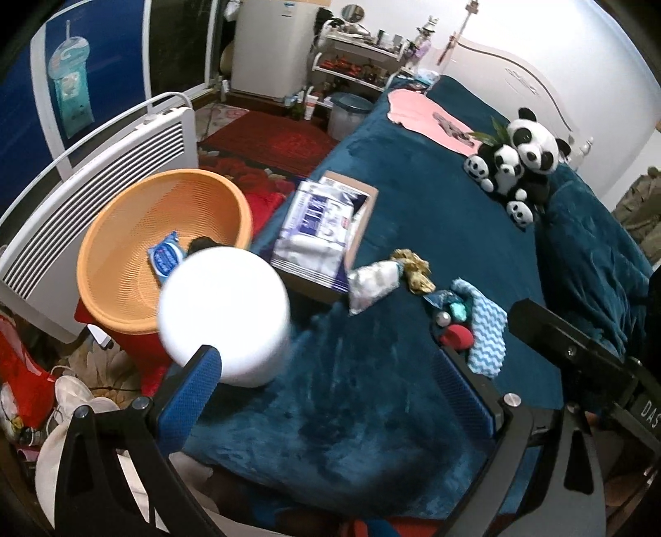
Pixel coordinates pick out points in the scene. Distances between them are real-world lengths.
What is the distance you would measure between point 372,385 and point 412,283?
166 mm

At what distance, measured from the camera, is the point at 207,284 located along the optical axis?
0.164 meters

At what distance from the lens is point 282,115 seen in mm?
1461

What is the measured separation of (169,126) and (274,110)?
1185 mm

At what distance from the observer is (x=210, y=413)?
250 millimetres

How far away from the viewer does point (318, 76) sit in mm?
1425

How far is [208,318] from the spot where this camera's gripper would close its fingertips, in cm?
8.3

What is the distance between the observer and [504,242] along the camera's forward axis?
0.574 meters

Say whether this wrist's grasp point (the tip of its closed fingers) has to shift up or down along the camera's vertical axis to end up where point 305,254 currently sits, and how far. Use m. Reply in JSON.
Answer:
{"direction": "up", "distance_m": 0.057}

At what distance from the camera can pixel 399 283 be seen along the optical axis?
38.3cm

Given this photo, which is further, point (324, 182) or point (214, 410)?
point (324, 182)

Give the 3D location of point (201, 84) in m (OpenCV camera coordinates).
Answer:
(-0.937, -1.411, 1.299)

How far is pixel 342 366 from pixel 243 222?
21.9 centimetres

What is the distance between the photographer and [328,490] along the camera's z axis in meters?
0.233

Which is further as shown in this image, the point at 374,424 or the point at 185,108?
the point at 185,108

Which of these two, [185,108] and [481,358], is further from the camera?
[185,108]

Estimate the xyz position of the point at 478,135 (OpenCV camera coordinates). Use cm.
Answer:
(52.8, -50.0, 68.5)

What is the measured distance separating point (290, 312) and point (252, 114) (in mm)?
1652

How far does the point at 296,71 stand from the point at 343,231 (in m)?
1.626

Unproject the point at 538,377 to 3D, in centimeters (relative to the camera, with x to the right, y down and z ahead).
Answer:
(45.2, 21.8, 38.0)

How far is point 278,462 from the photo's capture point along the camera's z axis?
9.49 inches

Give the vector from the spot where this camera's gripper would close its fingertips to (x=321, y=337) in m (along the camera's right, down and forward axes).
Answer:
(-0.009, 0.040, 0.178)

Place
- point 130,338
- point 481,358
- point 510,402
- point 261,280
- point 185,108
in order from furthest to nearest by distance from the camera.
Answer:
point 185,108
point 481,358
point 130,338
point 261,280
point 510,402

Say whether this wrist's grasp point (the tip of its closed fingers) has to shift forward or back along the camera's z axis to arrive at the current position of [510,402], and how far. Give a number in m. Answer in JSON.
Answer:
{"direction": "back", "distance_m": 0.069}

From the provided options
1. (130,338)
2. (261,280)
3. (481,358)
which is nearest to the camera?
(261,280)

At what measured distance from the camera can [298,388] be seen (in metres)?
0.272

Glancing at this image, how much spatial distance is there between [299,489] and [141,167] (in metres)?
0.769
